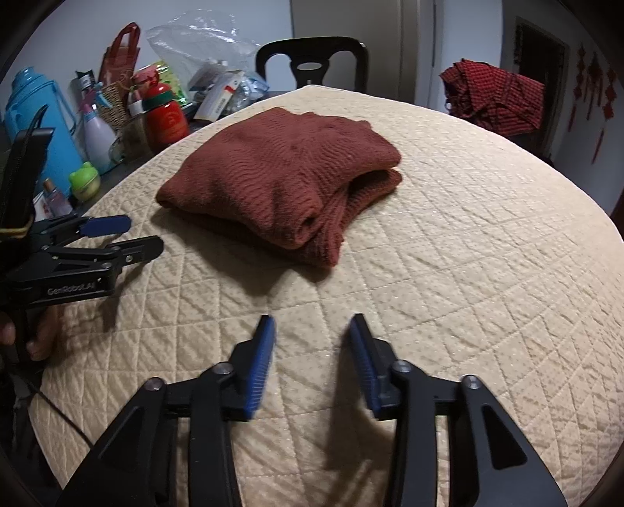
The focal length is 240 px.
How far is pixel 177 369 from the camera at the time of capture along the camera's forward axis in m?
0.11

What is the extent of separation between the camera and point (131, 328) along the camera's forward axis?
12.8 cm

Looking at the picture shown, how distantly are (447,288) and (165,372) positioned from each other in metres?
0.18

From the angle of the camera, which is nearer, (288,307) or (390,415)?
(390,415)

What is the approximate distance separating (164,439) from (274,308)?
95mm

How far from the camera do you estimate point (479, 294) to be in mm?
130

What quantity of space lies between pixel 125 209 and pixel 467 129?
56.9 centimetres

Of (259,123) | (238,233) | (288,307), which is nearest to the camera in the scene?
(288,307)

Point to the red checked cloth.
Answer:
[495,98]

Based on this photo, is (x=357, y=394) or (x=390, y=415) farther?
(x=357, y=394)

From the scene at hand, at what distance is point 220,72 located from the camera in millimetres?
389

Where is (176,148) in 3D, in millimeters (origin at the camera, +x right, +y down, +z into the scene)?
(-211, -179, 311)

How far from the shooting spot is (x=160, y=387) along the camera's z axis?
0.207 ft

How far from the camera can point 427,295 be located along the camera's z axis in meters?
0.13

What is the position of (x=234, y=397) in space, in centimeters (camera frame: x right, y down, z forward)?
(-2.5, 4.6, 6.8)

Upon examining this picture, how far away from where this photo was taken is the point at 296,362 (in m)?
0.12

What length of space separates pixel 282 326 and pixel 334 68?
96.5cm

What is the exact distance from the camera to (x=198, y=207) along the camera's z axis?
6.25 inches
